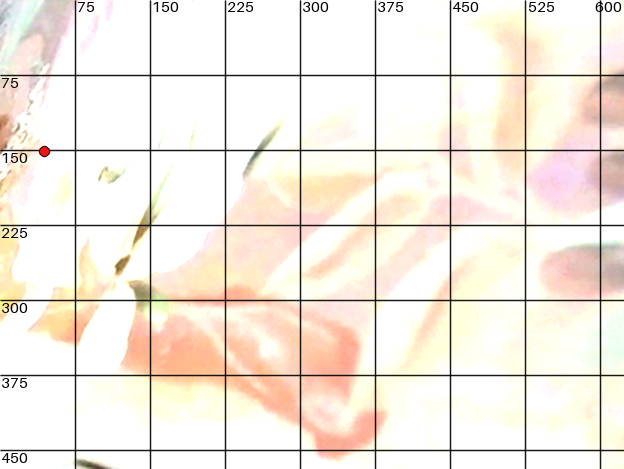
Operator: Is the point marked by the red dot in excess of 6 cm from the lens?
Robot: yes
